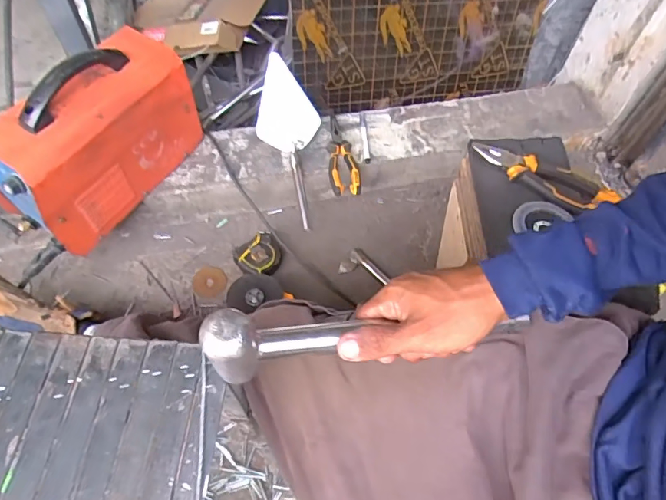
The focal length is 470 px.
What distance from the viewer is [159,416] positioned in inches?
15.13

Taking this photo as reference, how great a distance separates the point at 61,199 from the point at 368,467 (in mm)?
575

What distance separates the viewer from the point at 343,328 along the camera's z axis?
1.225ft

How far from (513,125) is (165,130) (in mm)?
717

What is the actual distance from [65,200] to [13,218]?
0.195 m

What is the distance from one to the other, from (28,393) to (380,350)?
295 millimetres

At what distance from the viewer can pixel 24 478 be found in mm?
356

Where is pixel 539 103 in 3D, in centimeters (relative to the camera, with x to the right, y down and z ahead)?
(46.1, -32.9, 104.4)

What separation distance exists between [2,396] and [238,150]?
61.7cm

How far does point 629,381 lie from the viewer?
0.356 metres

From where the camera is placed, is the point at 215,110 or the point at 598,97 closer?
the point at 598,97

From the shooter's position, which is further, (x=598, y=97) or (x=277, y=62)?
(x=598, y=97)

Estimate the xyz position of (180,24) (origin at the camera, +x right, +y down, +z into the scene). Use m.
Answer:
(-0.402, -0.596, 1.231)

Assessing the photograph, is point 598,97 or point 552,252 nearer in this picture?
point 552,252

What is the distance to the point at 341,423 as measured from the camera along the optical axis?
1.376ft

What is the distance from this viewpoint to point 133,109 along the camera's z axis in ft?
2.337

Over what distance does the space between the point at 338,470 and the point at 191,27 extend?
119.5 cm

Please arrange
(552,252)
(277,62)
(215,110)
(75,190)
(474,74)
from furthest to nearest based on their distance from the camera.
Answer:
(215,110) → (474,74) → (277,62) → (75,190) → (552,252)

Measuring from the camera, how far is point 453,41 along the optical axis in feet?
3.340

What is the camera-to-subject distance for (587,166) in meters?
1.051

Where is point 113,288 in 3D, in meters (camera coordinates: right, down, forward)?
(-0.407, 0.072, 0.863)

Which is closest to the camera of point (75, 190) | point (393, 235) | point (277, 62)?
point (75, 190)

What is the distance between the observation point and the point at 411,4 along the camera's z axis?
93.4 cm
